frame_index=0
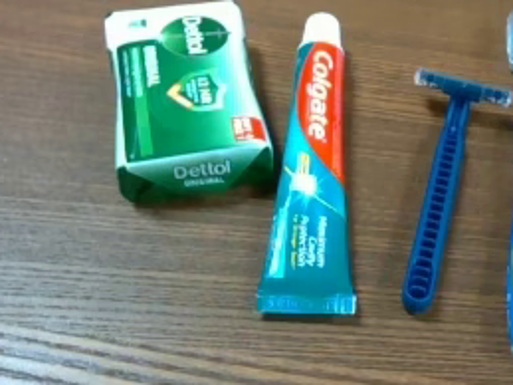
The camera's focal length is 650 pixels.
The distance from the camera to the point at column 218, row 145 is 9.6 inches.
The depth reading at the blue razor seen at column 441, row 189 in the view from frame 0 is 9.8 inches.
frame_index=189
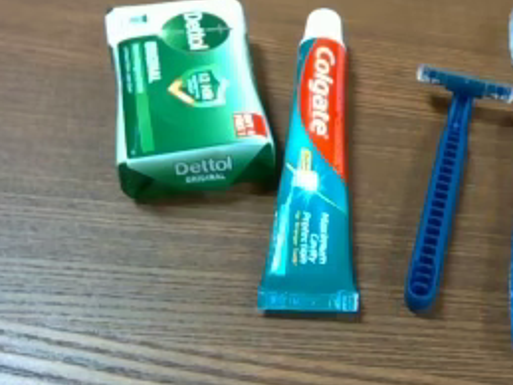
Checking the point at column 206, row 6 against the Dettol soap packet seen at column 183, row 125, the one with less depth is the Dettol soap packet seen at column 183, row 125.
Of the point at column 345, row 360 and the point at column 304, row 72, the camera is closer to the point at column 345, row 360.
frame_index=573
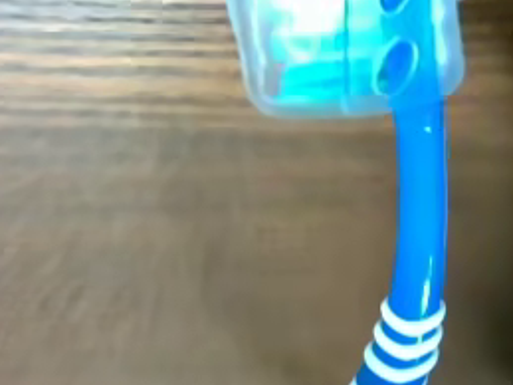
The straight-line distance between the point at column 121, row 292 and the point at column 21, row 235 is 1.0 inches.
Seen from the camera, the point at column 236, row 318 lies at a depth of 6.2 inches.
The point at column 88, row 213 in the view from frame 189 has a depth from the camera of 10.1 inches.
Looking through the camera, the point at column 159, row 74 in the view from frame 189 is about 10.2 inches away.
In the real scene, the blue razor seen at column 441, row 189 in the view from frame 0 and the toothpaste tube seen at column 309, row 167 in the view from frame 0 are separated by 2.1 inches, point to point.
